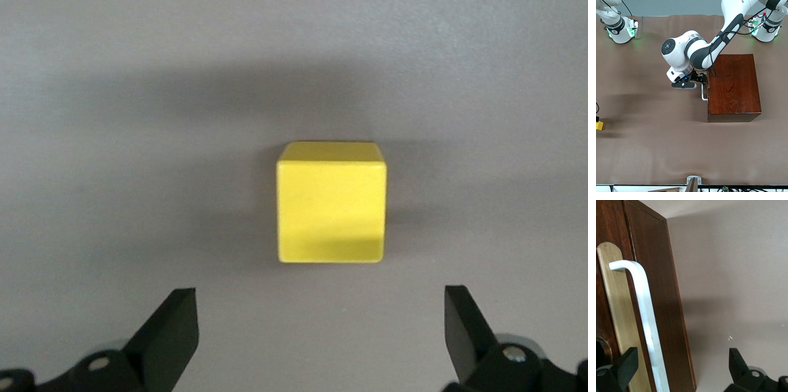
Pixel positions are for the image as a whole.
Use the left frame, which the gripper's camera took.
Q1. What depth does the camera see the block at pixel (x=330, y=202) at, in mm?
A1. Around 195 millimeters.

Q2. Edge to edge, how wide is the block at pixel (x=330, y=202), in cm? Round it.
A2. Around 5 centimeters.

